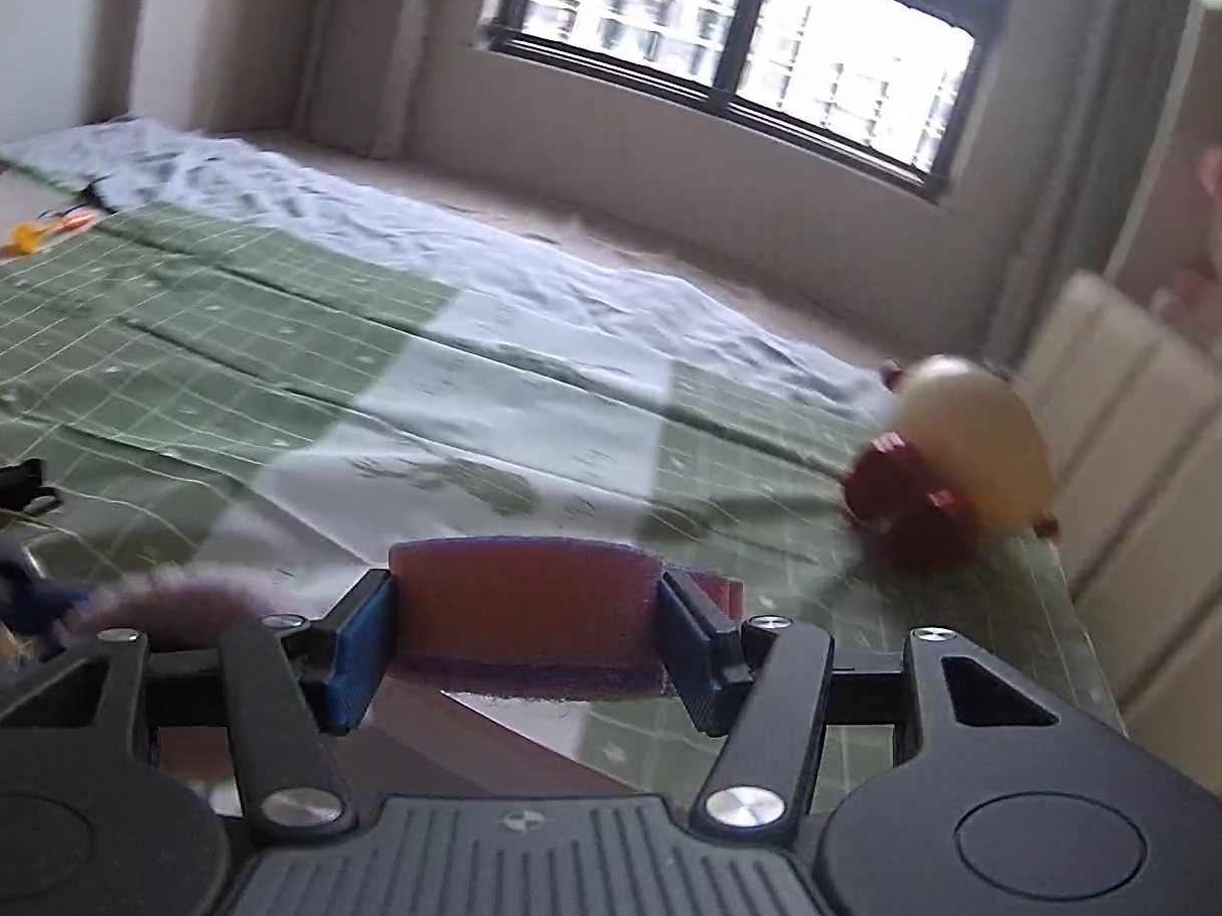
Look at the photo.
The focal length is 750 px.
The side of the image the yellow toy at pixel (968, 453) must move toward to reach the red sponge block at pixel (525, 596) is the left.
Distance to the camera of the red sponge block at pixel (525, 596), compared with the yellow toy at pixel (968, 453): closer.
